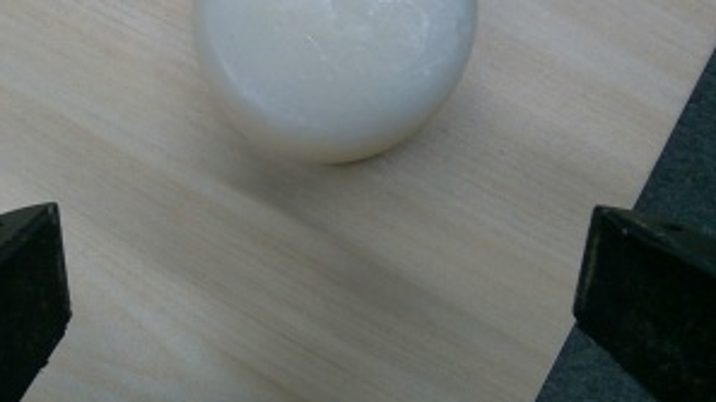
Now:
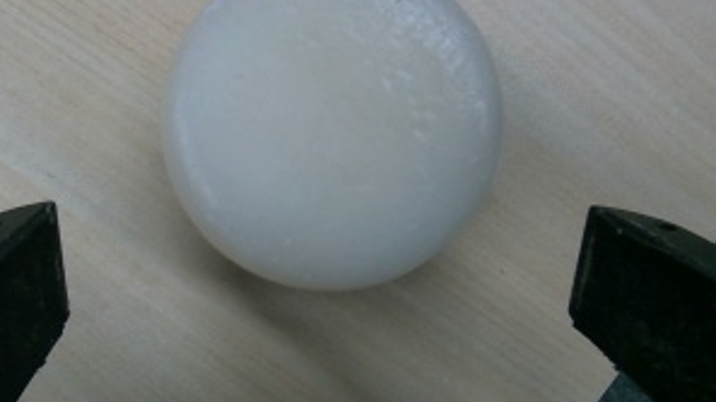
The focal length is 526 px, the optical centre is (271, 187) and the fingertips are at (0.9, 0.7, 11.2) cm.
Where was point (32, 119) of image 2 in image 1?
[76, 71]
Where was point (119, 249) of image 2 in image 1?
[162, 173]
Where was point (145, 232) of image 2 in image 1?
[185, 155]
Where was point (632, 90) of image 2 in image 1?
out of view
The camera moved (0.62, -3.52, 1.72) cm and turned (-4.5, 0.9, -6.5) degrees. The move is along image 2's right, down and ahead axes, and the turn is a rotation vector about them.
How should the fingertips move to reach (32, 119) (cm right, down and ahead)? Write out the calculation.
Match in image 1: (76, 71)
Lens distortion: small
With the camera's turn undone = (76, 71) rotated by (4.5, -0.9, 6.5) degrees = (79, 3)
Parallax in y = 3 - 119 = -116 px
Pixels from centre = 3 - 187 = -184 px
Depth = (focal length × move down - pixels from centre × move ahead) / parallax = (526 × (-3.52) - (-184) × 1.72) / (-116) = (-1851.52 - (-316.48)) / (-116) = -1535.04 / (-116) = 13.2 cm
Right of the camera = (x - centre x) × depth / focal length = (32 - 271) × 13.2 / 526 = -6.0 cm
Down from the camera = (y - centre y) × depth / focal length = (119 - 187) × 13.2 / 526 = -1.7 cm
From the fingertips = (right, down, depth) - fingertips = (-6.0, -1.7, 13.2) - (0.9, 0.7, 11.2) = (-6.9, -2.4, 2.0) cm
Between the fingers? no
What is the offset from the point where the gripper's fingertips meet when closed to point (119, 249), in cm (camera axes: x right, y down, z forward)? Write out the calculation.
Match in image 1: (162, 173)
Lens distortion: small
With the camera's turn undone = (162, 173) rotated by (4.5, -0.9, 6.5) degrees = (157, 119)
Parallax in y = 119 - 249 = -130 px
Pixels from centre = 119 - 187 = -68 px
Depth = (focal length × move down - pixels from centre × move ahead) / parallax = (526 × (-3.52) - (-68) × 1.72) / (-130) = (-1851.52 - (-116.96)) / (-130) = -1734.56 / (-130) = 13.3 cm
Right of the camera = (x - centre x) × depth / focal length = (119 - 271) × 13.3 / 526 = -3.8 cm
Down from the camera = (y - centre y) × depth / focal length = (249 - 187) × 13.3 / 526 = 1.6 cm
From the fingertips = (right, down, depth) - fingertips = (-3.8, 1.6, 13.3) - (0.9, 0.7, 11.2) = (-4.7, 0.9, 2.1) cm
Between the fingers? no
